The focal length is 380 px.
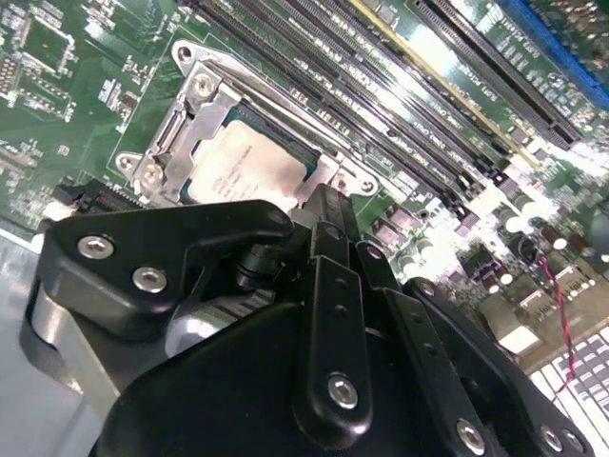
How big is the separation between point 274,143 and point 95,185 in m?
0.09

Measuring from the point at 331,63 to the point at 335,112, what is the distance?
1.9cm

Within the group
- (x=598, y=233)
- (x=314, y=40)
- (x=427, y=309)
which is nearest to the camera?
(x=427, y=309)

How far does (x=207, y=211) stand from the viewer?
3.88 inches

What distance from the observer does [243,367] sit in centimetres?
6.6

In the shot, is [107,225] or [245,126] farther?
[245,126]

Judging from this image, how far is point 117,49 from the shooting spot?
5.80 inches

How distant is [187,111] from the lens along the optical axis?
15.5 centimetres

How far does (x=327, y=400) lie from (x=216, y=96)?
12.6cm

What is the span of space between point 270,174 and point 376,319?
8.7 centimetres

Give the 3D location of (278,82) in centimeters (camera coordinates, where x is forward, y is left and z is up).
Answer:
(15.2, 1.0, 5.8)

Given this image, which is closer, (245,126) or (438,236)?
(245,126)

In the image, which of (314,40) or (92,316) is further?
(314,40)

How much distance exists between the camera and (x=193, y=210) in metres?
0.10

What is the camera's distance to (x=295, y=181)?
6.57 inches

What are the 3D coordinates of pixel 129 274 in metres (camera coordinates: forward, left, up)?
(0.069, 0.032, -0.009)

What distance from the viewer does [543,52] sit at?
5.74 inches

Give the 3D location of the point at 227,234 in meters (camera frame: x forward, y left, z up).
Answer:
(0.094, 0.019, -0.002)

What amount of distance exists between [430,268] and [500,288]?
42mm

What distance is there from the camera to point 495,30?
14.2cm

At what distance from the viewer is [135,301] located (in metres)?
0.07

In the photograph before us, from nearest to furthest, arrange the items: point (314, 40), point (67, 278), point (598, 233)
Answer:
point (67, 278) < point (314, 40) < point (598, 233)

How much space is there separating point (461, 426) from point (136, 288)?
63mm
